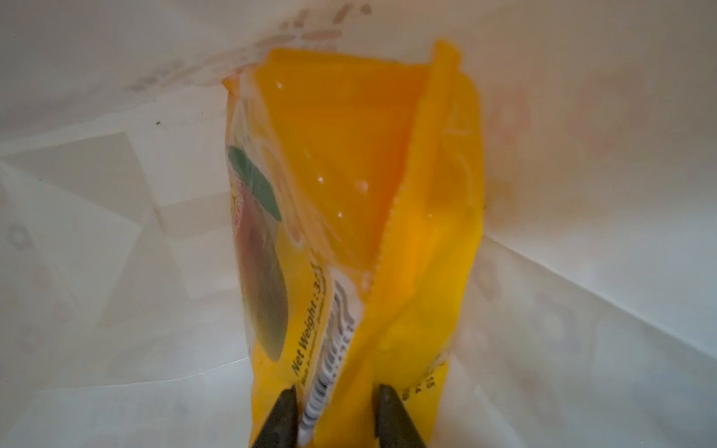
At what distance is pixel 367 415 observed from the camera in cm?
8.2

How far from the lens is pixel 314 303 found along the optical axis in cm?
8.3

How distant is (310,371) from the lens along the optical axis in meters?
0.08

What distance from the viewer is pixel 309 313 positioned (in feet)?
0.28

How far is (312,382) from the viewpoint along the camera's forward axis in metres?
0.08
